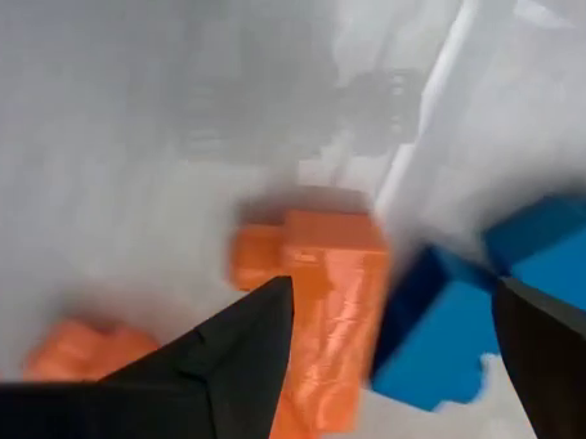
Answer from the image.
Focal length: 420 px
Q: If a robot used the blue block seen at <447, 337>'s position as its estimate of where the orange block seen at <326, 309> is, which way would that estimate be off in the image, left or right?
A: Right.
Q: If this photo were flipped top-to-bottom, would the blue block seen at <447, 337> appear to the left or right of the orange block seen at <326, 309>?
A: Right.
